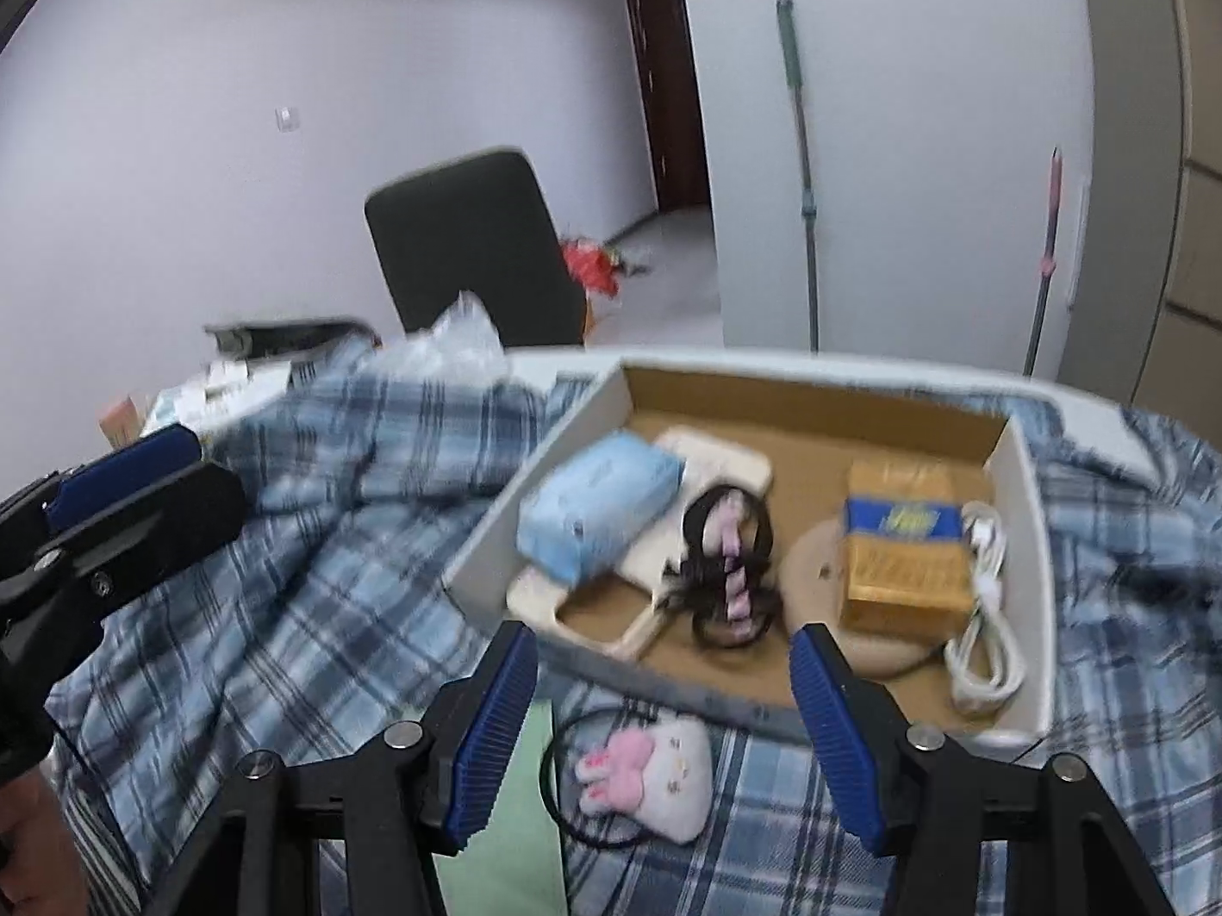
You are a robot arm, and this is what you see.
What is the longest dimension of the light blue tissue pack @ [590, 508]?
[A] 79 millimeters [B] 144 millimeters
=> [A]
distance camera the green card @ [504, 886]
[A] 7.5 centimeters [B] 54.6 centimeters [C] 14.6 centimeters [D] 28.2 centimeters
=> [C]
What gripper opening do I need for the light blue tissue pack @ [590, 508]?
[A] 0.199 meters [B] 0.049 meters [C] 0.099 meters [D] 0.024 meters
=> [B]
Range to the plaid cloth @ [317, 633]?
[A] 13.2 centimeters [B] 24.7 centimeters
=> [B]
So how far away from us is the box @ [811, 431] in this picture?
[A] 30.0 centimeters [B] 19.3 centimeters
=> [A]
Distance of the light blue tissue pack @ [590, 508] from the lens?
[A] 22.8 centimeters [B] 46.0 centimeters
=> [A]
